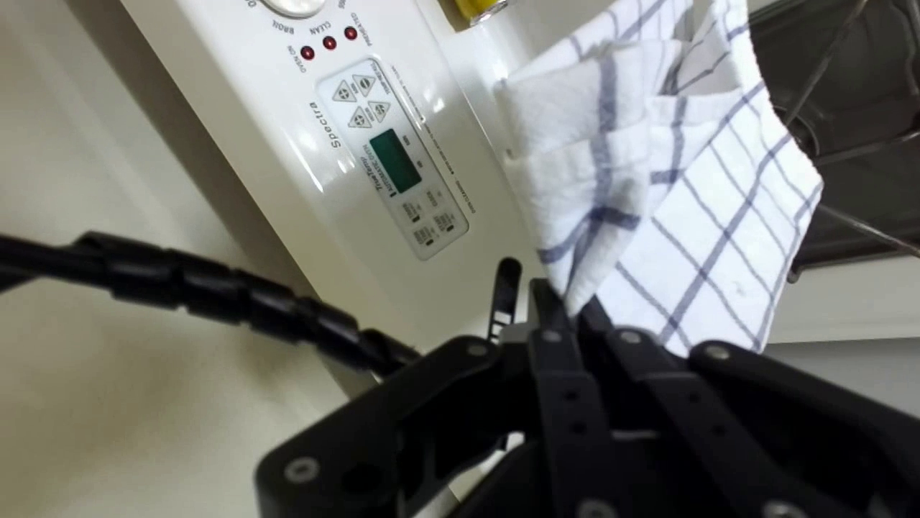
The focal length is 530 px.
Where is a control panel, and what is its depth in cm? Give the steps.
Pixel: (402, 158)
Opposite edges: (343, 70), (443, 247)
Apparent size = √((443 - 343)² + (247 - 70)²) = 203 px
Real size ≈ 14.6 cm
Depth = focal length × real size / apparent size = 530 × 14.6 / 203 = 38.1 cm
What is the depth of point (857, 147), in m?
0.395
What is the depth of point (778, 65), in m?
0.396
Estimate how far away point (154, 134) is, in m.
0.453
